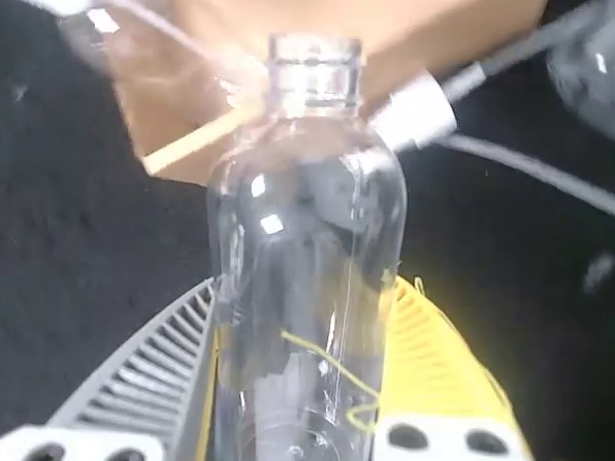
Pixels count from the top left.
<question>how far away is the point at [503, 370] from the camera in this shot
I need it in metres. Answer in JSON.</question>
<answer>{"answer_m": 0.187}</answer>
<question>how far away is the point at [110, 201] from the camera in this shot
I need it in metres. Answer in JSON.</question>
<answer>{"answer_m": 0.267}</answer>
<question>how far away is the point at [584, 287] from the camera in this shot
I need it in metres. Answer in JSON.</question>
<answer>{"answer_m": 0.180}</answer>
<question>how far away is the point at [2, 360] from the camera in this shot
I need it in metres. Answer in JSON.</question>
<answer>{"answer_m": 0.283}</answer>
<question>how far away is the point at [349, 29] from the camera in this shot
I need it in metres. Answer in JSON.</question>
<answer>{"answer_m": 0.222}</answer>
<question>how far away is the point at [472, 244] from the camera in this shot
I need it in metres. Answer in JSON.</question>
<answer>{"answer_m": 0.195}</answer>
